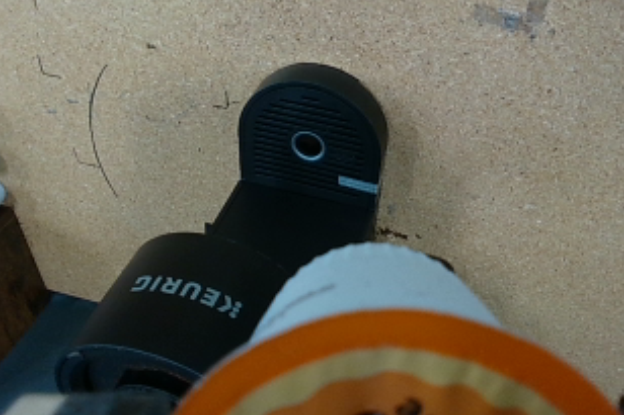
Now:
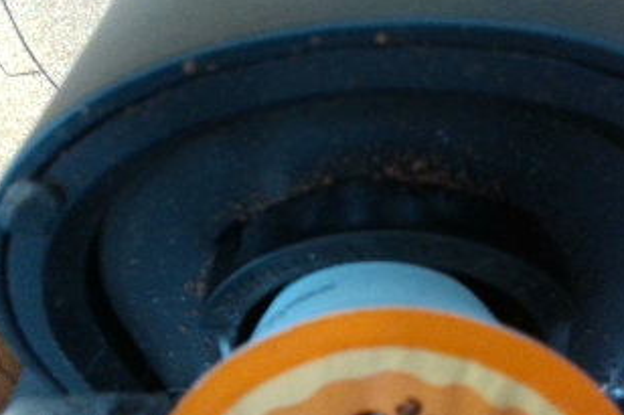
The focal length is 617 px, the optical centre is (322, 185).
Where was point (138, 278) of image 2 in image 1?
[98, 372]
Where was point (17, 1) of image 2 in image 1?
[99, 129]
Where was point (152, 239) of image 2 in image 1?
[105, 365]
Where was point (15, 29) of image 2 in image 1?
[92, 141]
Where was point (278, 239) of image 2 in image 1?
[136, 381]
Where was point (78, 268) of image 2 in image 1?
[81, 367]
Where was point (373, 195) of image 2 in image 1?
[164, 378]
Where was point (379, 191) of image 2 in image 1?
[166, 377]
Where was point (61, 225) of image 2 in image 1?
[80, 360]
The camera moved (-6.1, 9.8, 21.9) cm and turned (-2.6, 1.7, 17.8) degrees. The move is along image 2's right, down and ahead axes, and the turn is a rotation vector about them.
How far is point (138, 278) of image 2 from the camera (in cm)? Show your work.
In image 1: (98, 372)
Lens distortion: small
Without the rotation = (98, 372) rotated by (2.6, -1.7, -17.8) degrees = (144, 406)
Shift in y = 406 - 278 = 128 px
Pixels from centre = 406 - 185 = 221 px
Depth = (focal length * move down - pixels from centre * move ahead) / shift = (617 * 9.8 - 221 * 21.9) / 128 = (6046.6 - 4839.9) / 128 = 1206.7 / 128 = 9.4 cm
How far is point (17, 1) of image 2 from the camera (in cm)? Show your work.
In image 1: (99, 129)
Lens distortion: small
Without the rotation = (99, 129) rotated by (2.6, -1.7, -17.8) degrees = (67, 175)
Shift in y = 175 - 1 = 174 px
Pixels from centre = 175 - 185 = -10 px
Depth = (focal length * move down - pixels from centre * move ahead) / shift = (617 * 9.8 - (-10) * 21.9) / 174 = (6046.6 - (-219)) / 174 = 6265.6 / 174 = 36.0 cm
